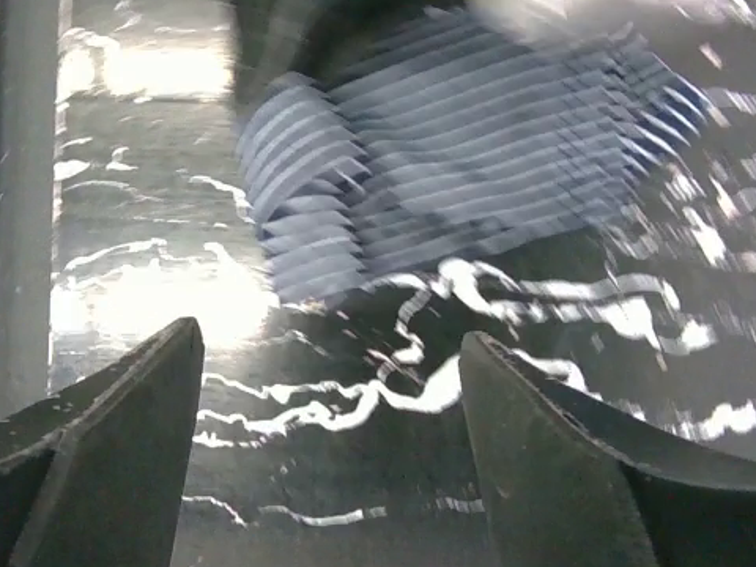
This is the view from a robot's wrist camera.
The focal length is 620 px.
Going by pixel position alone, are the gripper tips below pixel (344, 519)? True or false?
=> false
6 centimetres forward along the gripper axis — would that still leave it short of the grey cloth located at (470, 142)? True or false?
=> true
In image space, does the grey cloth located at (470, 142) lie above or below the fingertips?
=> above
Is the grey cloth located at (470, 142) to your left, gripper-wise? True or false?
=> false
